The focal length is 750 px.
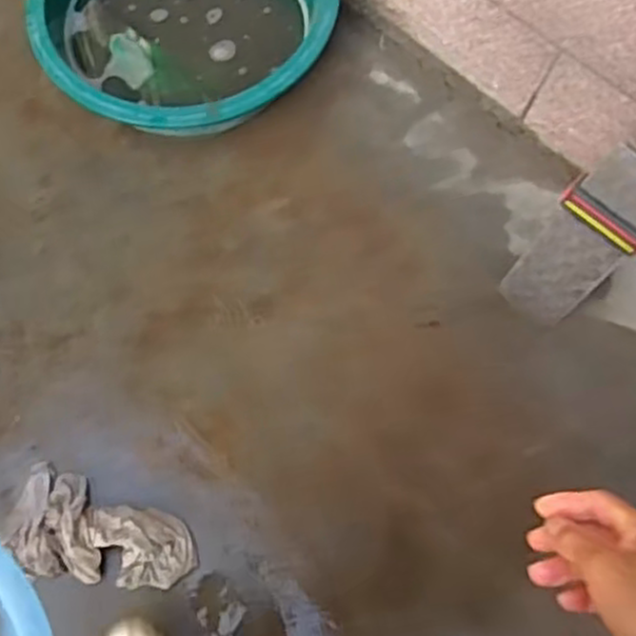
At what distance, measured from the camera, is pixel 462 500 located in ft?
4.33

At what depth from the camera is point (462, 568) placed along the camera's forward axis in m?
1.31

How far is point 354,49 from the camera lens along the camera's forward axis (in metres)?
1.54

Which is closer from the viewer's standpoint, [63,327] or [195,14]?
[63,327]

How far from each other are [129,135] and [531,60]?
783mm

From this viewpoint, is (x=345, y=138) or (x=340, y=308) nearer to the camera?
(x=340, y=308)

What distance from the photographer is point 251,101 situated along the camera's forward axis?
132.5 cm

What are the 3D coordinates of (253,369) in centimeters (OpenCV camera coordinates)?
(-11.5, 8.8, 131.7)

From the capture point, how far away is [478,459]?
1327 mm

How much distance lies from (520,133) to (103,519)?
1.02 metres

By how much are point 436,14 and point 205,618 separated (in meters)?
1.12

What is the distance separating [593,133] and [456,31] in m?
0.31

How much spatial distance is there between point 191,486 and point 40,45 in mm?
847

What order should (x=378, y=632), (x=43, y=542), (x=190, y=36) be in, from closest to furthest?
(x=43, y=542) < (x=378, y=632) < (x=190, y=36)

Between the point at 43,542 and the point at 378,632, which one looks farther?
the point at 378,632

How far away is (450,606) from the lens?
1.30m

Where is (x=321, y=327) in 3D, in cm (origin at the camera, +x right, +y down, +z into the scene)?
(0.2, 1.3, 134.1)

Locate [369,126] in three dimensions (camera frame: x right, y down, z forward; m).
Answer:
(0.103, -0.392, 1.522)

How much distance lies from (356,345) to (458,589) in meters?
0.42

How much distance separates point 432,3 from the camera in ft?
4.53

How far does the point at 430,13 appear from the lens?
140.4cm

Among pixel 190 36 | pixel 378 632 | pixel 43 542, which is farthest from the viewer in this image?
pixel 190 36

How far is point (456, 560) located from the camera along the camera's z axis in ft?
4.30
